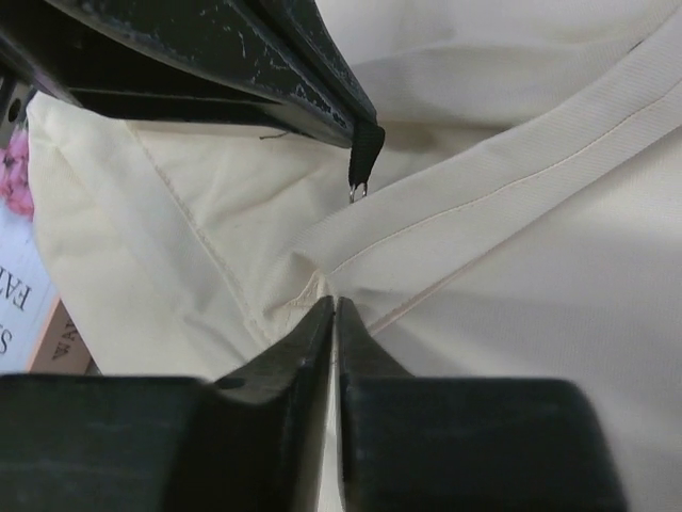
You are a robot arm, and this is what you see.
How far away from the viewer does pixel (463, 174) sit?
152mm
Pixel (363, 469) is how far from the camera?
30mm
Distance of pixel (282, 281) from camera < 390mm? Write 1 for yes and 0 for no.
1
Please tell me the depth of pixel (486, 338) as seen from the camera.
156mm
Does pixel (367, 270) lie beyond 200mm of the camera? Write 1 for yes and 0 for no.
0
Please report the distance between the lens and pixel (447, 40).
165mm
